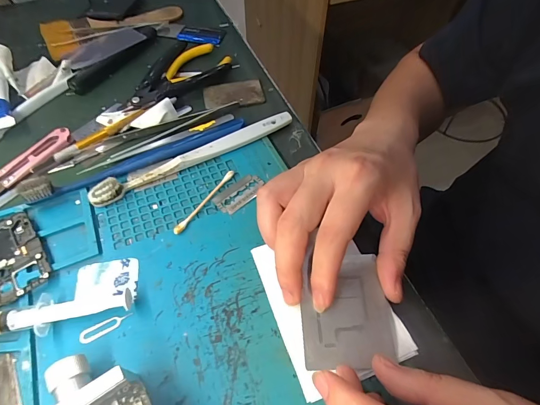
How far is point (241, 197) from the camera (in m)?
0.269
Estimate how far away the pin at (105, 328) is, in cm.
21.3
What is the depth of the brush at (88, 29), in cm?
41.3
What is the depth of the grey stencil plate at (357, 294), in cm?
21.3
